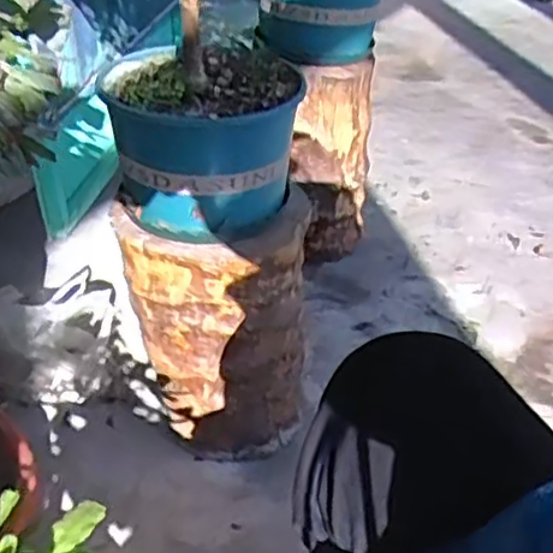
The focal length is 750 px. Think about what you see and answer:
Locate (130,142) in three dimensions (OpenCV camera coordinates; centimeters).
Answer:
(-14.1, -12.9, 72.6)

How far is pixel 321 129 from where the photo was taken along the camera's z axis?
110.0cm

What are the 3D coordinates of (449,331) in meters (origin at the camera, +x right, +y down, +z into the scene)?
(0.266, 0.084, 1.148)

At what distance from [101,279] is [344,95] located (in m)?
0.486

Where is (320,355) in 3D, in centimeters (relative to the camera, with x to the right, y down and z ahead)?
(6.4, 11.4, 108.3)

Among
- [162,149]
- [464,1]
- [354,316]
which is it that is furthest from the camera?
[464,1]

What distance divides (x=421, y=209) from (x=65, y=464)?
79.0cm

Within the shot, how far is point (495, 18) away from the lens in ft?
7.762

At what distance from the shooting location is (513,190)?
1.462 m

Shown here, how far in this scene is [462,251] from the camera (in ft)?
4.211

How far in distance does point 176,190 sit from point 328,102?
422 mm

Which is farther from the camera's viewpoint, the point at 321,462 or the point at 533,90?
the point at 533,90

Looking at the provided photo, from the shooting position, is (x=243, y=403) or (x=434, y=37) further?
(x=434, y=37)

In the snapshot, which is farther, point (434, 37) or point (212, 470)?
point (434, 37)

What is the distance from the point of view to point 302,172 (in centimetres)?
113.8

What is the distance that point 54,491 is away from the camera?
89.3cm

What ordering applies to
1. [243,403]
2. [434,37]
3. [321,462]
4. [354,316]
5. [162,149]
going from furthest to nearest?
1. [434,37]
2. [354,316]
3. [243,403]
4. [162,149]
5. [321,462]

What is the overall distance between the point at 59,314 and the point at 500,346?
24.57 inches

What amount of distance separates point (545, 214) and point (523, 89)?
59.7cm

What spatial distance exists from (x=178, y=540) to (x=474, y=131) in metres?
1.188

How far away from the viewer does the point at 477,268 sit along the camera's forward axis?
4.086 feet

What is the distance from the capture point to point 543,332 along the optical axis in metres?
1.118

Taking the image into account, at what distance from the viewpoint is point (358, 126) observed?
1130mm
